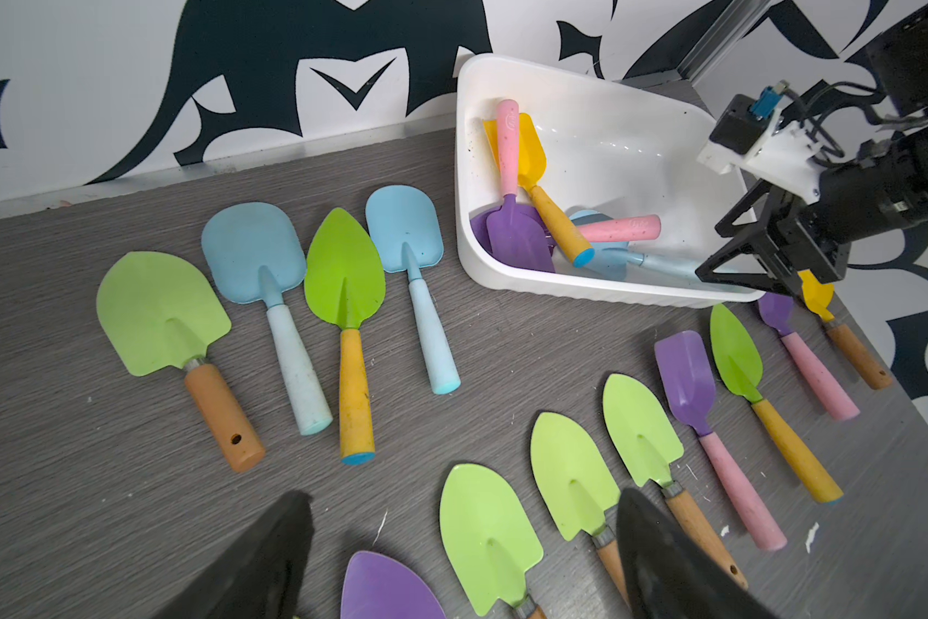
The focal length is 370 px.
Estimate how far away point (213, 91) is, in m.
0.32
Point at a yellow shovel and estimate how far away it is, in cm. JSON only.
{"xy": [574, 245], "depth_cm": 37.0}
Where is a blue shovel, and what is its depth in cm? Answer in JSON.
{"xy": [249, 240], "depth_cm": 32.1}
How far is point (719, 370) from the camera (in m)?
0.42
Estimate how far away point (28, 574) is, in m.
0.23
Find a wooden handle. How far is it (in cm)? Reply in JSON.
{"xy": [231, 428], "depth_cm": 25.7}
